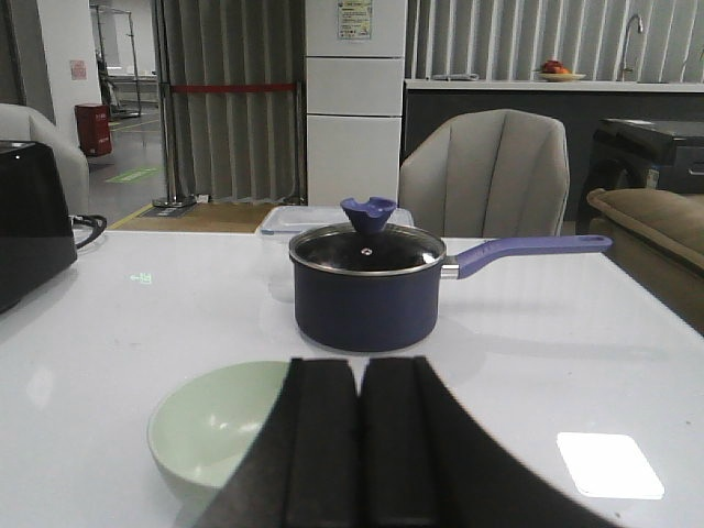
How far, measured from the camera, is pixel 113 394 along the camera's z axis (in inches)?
19.07

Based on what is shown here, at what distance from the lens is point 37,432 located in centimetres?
43.1

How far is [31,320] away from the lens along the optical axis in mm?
617

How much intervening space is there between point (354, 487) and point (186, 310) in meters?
0.601

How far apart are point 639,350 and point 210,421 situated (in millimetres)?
437

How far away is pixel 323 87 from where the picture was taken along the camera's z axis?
3186mm

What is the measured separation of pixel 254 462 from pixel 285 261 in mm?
738

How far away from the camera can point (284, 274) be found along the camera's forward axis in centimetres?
76.3

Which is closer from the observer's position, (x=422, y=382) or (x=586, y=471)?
(x=422, y=382)

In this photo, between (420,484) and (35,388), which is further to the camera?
(35,388)

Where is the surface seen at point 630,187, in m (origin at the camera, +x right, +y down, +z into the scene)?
(0.946, -0.214, 1.831)

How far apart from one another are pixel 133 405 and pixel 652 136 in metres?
1.836

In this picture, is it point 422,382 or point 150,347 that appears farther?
point 150,347

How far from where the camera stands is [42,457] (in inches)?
15.95

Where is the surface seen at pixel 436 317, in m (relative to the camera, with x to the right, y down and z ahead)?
(0.097, 0.073, 0.600)

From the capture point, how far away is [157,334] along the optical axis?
588 mm

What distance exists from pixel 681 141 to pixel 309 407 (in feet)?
6.154

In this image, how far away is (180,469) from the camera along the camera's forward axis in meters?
0.397

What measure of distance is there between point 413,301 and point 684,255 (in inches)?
39.36

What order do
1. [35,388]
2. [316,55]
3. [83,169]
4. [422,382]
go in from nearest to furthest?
[422,382], [35,388], [83,169], [316,55]

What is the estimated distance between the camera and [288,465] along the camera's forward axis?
82 millimetres

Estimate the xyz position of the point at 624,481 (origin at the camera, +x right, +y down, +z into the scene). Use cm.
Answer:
(19.7, 16.4, 39.0)

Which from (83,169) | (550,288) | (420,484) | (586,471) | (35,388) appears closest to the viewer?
(420,484)
